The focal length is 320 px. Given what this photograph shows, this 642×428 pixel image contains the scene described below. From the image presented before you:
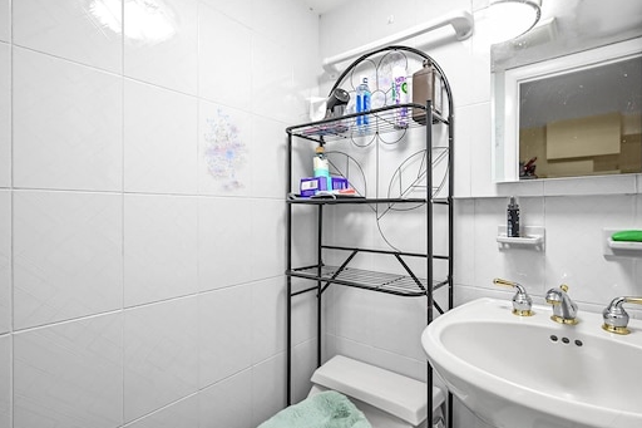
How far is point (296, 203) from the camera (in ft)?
4.68

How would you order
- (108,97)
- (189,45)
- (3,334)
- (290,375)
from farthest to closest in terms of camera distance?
(290,375) → (189,45) → (108,97) → (3,334)

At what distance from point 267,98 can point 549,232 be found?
1127 millimetres

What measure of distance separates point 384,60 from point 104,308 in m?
1.31

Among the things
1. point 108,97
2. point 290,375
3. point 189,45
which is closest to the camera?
point 108,97

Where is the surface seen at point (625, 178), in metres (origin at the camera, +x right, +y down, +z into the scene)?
(0.85, -0.10, 0.83)

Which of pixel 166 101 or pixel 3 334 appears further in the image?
pixel 166 101

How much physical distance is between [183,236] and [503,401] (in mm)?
959

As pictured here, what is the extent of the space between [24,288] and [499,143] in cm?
135

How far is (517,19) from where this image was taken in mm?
1007

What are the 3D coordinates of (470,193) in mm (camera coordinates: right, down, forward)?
(535, -71, 1100)

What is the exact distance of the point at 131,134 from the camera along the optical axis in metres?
0.96

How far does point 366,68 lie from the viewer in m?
1.41

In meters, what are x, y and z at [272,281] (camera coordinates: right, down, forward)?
(-0.19, 0.28, 1.34)

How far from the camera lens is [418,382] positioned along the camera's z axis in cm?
119

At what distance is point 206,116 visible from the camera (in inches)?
44.2

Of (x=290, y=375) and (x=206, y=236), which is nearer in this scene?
(x=206, y=236)

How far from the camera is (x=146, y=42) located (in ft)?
3.23

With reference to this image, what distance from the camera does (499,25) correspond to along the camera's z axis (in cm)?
104

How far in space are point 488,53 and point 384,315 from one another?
105 centimetres

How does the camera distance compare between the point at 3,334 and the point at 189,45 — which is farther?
the point at 189,45

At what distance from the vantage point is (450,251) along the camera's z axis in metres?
1.10

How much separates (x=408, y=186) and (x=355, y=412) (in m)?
0.84
